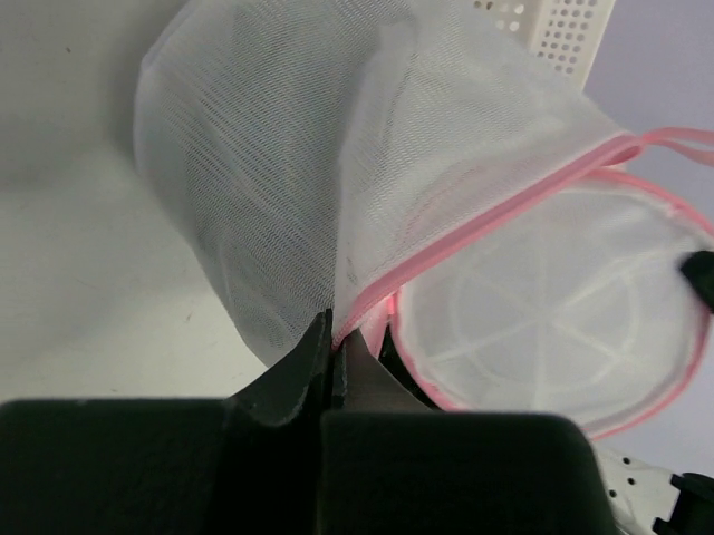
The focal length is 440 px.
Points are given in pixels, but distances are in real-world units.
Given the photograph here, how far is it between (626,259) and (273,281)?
16.5cm

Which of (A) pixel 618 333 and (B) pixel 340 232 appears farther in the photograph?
(A) pixel 618 333

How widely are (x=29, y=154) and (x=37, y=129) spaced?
0.033 feet

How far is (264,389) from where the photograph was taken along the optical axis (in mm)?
83

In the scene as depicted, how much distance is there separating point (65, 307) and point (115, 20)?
5.14 inches

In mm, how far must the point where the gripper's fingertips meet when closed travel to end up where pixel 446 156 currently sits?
68

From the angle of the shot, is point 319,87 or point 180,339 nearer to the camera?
point 319,87

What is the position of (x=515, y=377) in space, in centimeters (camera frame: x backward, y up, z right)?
(-21.2, -5.2, 7.8)

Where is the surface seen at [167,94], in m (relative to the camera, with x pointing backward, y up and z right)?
(-0.154, 0.063, -0.067)

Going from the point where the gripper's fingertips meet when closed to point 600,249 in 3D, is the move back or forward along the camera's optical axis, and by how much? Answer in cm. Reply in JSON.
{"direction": "forward", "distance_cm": 5.3}

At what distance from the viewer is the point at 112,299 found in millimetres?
228

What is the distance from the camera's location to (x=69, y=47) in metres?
0.164

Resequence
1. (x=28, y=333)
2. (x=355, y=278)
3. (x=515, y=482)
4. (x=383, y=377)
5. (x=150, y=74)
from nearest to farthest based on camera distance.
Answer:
(x=515, y=482), (x=383, y=377), (x=355, y=278), (x=150, y=74), (x=28, y=333)

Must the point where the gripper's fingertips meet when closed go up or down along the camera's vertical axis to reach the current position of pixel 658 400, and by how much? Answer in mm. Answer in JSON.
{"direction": "down", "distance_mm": 48}

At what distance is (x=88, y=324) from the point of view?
0.223 m

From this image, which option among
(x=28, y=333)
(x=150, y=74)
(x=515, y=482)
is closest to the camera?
(x=515, y=482)

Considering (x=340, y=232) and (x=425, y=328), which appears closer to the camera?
(x=340, y=232)

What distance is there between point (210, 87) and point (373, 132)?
58mm

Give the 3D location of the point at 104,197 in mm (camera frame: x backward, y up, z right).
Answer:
(-201, 34, -116)

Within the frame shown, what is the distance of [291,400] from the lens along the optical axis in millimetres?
78

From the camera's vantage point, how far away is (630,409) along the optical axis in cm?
22.0

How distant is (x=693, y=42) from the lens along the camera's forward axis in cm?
54.3

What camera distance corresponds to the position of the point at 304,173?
14.8 cm

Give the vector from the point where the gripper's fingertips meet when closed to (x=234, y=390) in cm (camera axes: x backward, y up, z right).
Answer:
(-21.1, -8.2, -9.4)

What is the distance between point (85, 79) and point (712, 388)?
80.1 cm

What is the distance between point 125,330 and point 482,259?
0.196 metres

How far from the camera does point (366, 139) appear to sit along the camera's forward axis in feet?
0.479
